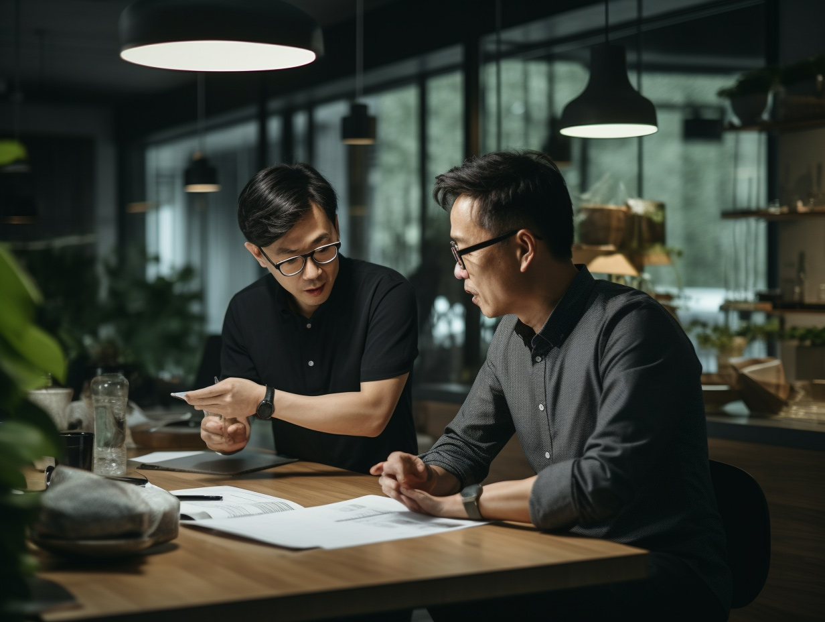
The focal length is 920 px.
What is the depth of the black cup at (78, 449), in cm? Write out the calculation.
Endpoints: (75, 431), (75, 468)
True size ≈ 8.0 cm
Apparent size = 468 - 431 = 37 px
Depth = focal length · true size / apparent size = 920 · 8.0 / 37 = 198.9 cm
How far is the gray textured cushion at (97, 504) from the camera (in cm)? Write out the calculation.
Endpoints: (40, 501), (179, 509)
True size ≈ 20.7 cm
Apparent size = √((179 - 40)² + (509 - 501)²) = 139 px
Depth = focal length · true size / apparent size = 920 · 20.7 / 139 = 137.0 cm
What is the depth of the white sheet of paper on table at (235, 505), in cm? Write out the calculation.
Endpoints: (180, 513), (301, 505)
True size ≈ 23.1 cm
Apparent size = √((301 - 180)² + (513 - 505)²) = 121 px
Depth = focal length · true size / apparent size = 920 · 23.1 / 121 = 175.6 cm
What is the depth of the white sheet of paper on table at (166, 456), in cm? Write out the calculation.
Endpoints: (137, 461), (201, 450)
True size ≈ 17.2 cm
Apparent size = √((201 - 137)² + (461 - 450)²) = 65 px
Depth = focal length · true size / apparent size = 920 · 17.2 / 65 = 243.4 cm
